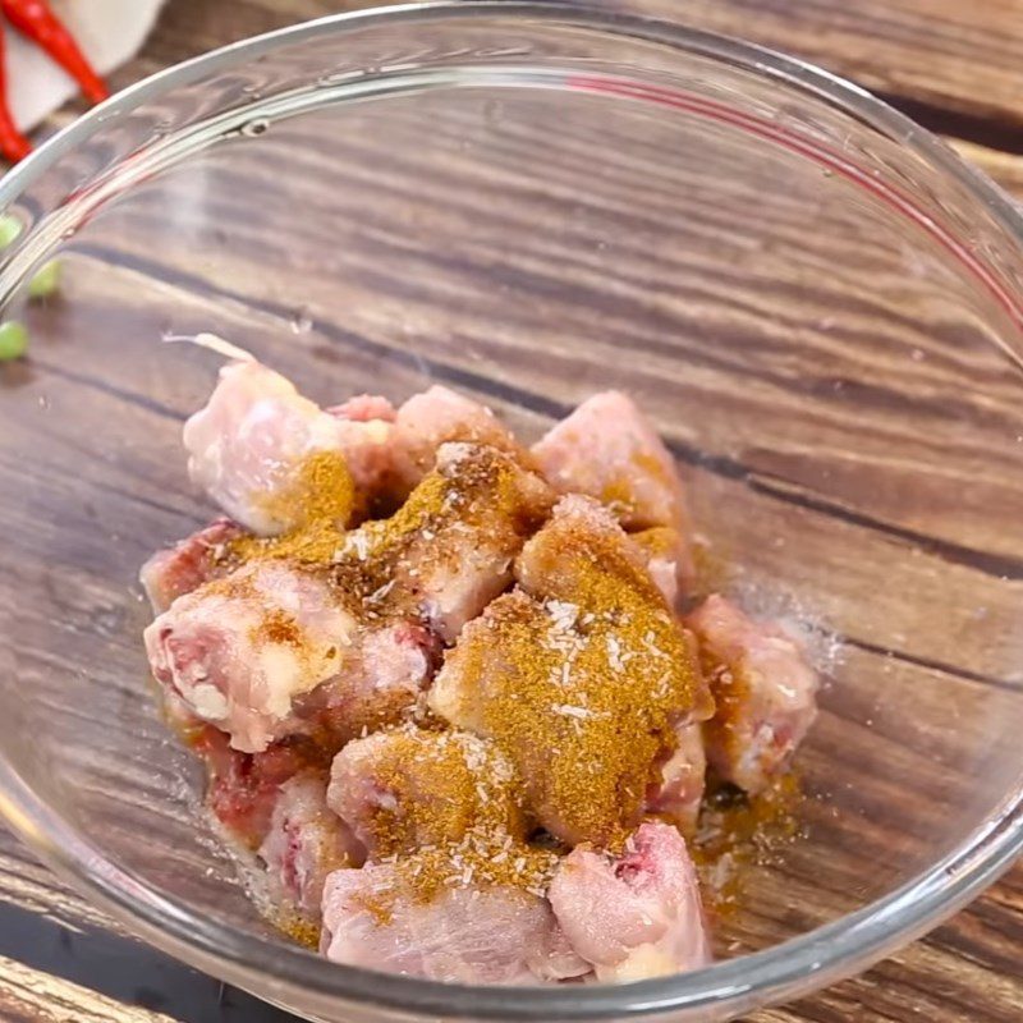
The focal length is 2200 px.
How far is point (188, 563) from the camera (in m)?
0.476
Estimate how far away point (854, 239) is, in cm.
55.1
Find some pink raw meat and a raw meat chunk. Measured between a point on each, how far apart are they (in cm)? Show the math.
Pink raw meat: pixel (283, 659), depth ≈ 43.4 cm
Raw meat chunk: pixel (577, 675), depth ≈ 43.4 cm
Difference in the image plane ≈ 5.8 cm
Depth difference = 43.4 - 43.4 = 0.0 cm
Total distance = sqrt(difference in the image plane^2 + depth difference^2) = sqrt(5.8^2 + 0.0^2) = 5.8 cm
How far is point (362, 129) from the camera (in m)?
0.570
